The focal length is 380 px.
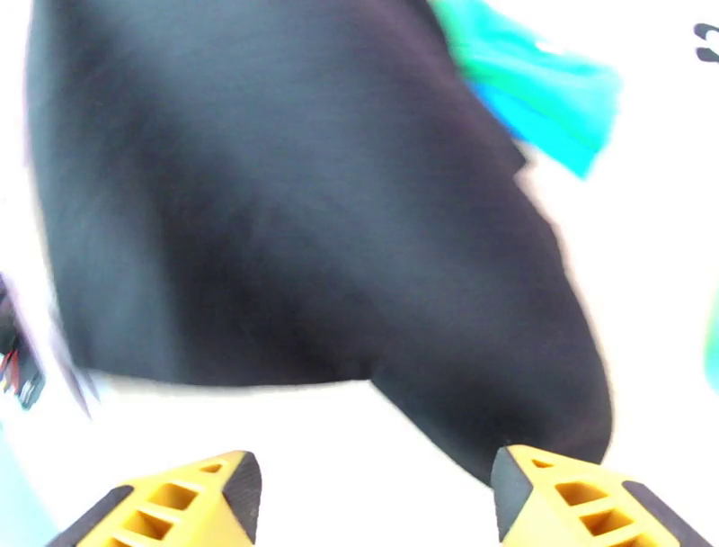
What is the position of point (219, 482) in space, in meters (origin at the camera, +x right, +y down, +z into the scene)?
(-0.033, 0.044, 0.070)

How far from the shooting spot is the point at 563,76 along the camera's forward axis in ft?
1.00

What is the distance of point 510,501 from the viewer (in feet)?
0.25

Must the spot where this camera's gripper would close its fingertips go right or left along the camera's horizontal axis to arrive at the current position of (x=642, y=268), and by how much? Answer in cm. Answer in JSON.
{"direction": "right", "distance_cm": 26.1}

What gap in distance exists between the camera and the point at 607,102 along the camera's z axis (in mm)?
295

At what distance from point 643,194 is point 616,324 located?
6.46 inches

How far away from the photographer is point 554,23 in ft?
1.30

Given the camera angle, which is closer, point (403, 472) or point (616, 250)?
point (403, 472)

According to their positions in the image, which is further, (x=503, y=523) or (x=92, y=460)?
(x=92, y=460)

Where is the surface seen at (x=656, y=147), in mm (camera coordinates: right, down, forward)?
(367, -173, 348)

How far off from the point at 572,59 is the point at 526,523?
445mm

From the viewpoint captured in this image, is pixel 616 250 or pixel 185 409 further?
pixel 616 250

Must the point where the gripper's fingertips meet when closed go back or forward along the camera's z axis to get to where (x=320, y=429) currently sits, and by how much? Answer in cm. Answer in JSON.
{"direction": "forward", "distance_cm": 16.5}

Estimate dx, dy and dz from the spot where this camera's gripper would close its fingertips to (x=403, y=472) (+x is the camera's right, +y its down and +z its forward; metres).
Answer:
(0.021, 0.086, 0.155)

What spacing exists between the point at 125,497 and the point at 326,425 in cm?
20.8

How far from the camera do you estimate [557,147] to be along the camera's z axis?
12.61 inches

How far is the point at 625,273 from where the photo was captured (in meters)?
0.29

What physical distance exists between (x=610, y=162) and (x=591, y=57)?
0.708 feet

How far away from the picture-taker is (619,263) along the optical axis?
29.6 cm

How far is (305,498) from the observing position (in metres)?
0.24

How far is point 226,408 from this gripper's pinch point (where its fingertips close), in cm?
20.8

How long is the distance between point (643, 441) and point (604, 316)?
4.90 inches

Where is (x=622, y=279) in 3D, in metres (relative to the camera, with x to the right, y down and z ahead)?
(0.233, -0.003, 0.290)

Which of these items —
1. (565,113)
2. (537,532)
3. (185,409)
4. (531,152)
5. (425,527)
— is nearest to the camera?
(537,532)

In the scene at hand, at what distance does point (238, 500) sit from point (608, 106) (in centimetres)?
42.1

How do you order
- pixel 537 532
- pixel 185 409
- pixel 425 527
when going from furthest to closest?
1. pixel 185 409
2. pixel 425 527
3. pixel 537 532

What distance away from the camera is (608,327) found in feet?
0.91
